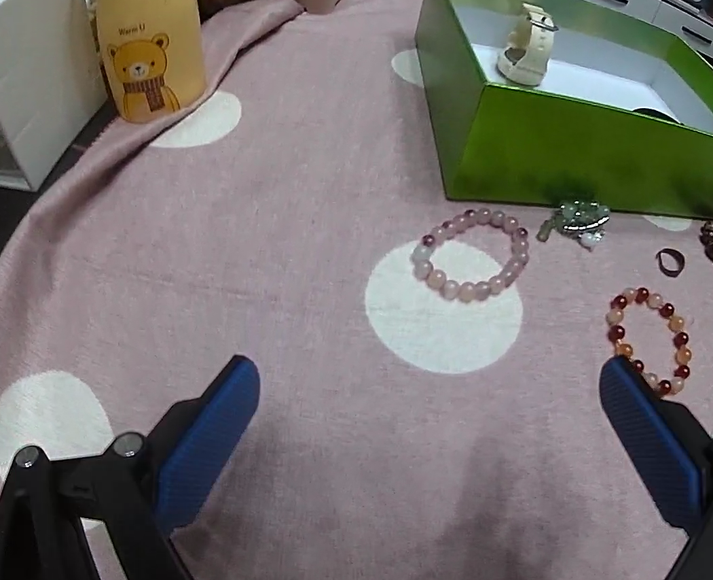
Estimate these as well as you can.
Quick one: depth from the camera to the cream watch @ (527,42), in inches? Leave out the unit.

9.8

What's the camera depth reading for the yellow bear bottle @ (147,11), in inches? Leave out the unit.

6.9

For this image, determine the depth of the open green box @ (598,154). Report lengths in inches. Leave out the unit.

7.1

